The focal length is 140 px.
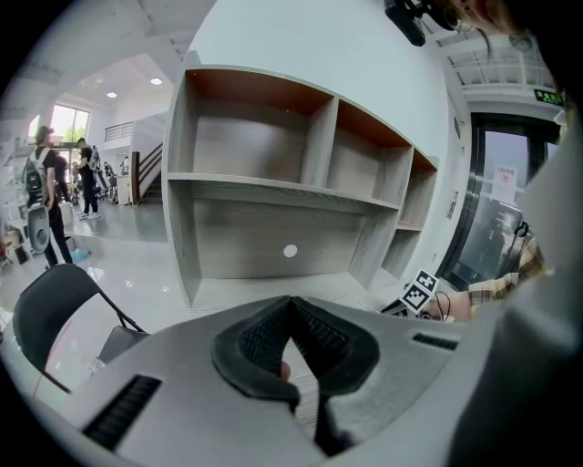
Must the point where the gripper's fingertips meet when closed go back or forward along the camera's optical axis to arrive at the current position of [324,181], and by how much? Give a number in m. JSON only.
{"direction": "forward", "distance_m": 0.187}

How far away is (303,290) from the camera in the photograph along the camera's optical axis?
457mm

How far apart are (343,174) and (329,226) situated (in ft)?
0.621

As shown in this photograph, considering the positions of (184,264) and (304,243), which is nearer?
(184,264)

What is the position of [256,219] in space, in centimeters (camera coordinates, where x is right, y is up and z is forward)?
(-10.3, 3.8, 40.1)

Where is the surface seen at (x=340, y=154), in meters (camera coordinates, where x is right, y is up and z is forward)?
(0.161, 0.254, 0.401)

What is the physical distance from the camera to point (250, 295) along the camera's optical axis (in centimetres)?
39.7

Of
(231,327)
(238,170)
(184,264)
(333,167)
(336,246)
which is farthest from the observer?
(336,246)

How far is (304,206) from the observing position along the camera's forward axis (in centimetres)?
42.8

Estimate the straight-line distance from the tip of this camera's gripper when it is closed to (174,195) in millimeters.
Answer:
295

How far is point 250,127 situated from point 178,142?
188mm

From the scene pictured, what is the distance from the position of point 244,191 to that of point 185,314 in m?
0.374

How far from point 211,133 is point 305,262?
0.510 meters

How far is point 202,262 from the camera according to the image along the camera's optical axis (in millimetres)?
397

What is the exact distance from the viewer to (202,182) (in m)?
0.305

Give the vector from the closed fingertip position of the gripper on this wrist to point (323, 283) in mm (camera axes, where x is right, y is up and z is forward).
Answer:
(120, -146, 401)

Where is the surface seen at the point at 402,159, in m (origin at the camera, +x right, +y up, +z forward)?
(0.393, 0.259, 0.373)

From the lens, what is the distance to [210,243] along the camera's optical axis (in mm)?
385

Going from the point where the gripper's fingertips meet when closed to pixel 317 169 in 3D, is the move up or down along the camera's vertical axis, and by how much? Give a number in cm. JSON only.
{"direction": "up", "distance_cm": 20.2}

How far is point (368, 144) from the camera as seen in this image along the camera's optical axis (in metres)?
0.414

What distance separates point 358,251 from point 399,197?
0.278m

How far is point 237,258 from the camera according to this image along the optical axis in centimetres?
42.9

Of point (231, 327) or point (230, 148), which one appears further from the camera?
point (230, 148)

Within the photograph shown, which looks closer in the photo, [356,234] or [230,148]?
[230,148]

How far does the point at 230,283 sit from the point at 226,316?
1.366ft

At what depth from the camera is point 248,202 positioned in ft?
1.229

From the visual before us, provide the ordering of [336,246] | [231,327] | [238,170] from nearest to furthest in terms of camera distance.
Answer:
[231,327] < [238,170] < [336,246]
